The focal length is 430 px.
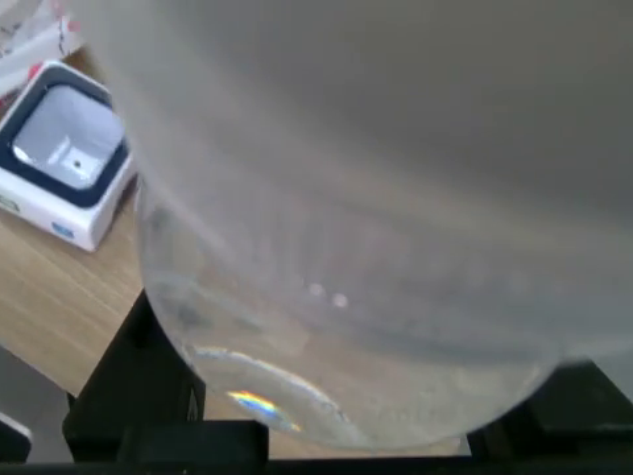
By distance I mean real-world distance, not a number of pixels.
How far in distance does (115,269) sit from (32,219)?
7.4cm

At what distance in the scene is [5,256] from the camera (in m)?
0.318

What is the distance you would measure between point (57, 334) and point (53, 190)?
112mm

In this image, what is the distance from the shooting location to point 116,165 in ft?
1.022

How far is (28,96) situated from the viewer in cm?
29.9

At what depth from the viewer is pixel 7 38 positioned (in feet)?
1.189

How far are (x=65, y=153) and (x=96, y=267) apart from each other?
95 millimetres

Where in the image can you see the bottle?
(387, 198)

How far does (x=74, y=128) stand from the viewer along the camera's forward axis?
30.7cm

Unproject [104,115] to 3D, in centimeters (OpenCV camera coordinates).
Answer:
(-16.0, -9.3, 31.6)

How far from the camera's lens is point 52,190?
293 millimetres

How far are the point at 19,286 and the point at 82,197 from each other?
93 mm

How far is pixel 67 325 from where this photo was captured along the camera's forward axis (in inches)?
12.68

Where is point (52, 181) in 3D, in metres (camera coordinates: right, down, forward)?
(-0.189, -0.040, 0.294)

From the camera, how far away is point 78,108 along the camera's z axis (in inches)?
12.22
